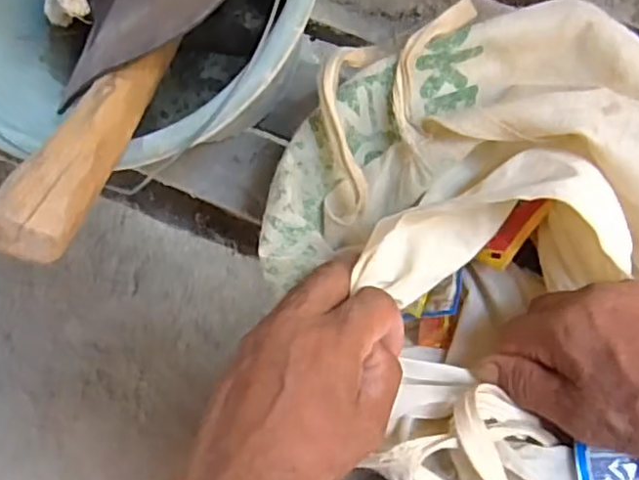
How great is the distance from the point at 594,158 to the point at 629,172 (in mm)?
19

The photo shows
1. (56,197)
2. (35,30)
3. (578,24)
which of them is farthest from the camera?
(35,30)

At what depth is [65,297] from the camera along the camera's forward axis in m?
1.428

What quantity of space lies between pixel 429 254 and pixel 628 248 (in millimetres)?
110

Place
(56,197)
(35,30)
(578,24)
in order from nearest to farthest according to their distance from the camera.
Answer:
1. (56,197)
2. (578,24)
3. (35,30)

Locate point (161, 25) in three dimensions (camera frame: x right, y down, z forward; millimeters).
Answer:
(-85, -117, 348)

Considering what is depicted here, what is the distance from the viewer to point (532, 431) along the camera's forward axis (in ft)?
1.138

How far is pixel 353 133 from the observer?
16.31 inches

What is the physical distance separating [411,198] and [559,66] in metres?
0.136

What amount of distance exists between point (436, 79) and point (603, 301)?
179 mm

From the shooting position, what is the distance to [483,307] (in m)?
0.419

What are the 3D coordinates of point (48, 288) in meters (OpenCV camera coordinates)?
(-0.575, 0.099, 1.431)

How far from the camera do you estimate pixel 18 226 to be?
0.915ft

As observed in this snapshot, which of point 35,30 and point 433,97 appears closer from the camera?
point 433,97

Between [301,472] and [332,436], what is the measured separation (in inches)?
0.80

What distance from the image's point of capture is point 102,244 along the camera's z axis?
141.6 cm

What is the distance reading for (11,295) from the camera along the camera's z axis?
143.7 cm

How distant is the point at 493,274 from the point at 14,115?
316mm

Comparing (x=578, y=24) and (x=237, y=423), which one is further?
(x=578, y=24)

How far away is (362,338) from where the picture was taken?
31.7 centimetres

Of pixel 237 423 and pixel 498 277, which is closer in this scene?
pixel 237 423

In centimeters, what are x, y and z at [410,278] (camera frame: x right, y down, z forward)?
(5.3, 2.1, 36.7)

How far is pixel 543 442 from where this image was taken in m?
0.346
